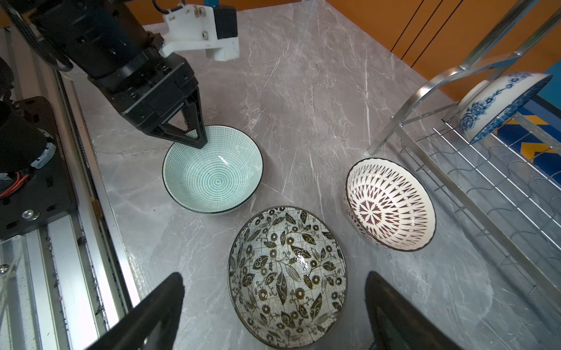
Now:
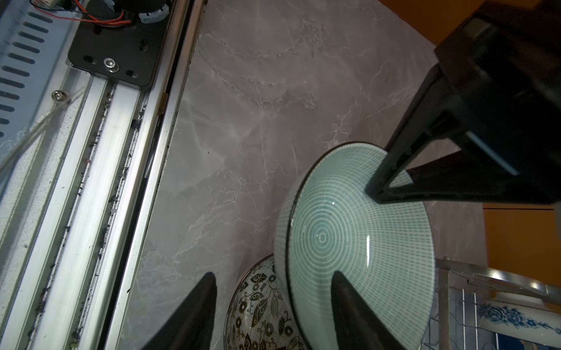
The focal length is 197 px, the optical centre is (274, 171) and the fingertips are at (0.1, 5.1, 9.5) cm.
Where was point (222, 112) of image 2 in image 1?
[146, 175]
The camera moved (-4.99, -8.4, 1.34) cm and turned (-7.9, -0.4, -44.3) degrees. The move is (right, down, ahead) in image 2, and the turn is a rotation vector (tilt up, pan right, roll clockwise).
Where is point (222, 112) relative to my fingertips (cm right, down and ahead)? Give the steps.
Match in image 1: (146, 175)
Lens distortion: small, but non-square pixels can throw off triangulation
Estimated depth ~ 25.2 cm
Right of the camera ~ -6.7 cm
Down from the camera ~ -7.0 cm
Offset = (right, down, depth) - fingertips = (-6.7, -7.0, 25.2) - (0.1, 5.1, 9.5) = (-6.8, -12.1, 15.7) cm
Between the fingers? no
